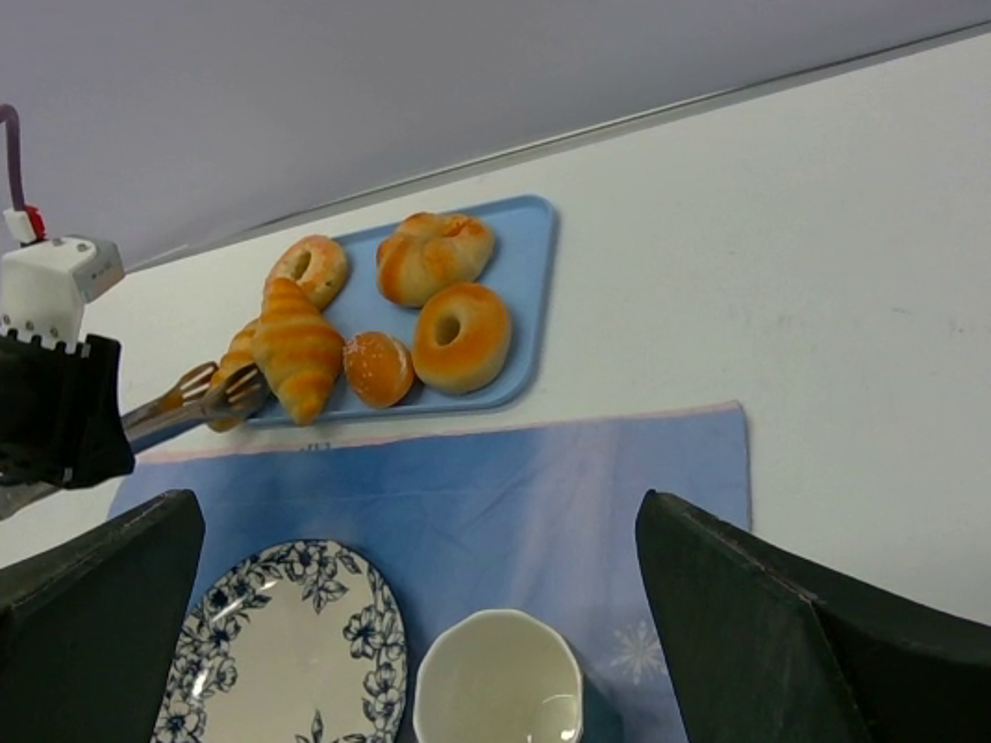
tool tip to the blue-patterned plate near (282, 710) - 16 in
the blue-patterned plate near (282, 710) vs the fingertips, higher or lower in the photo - lower
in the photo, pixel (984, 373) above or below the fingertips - above
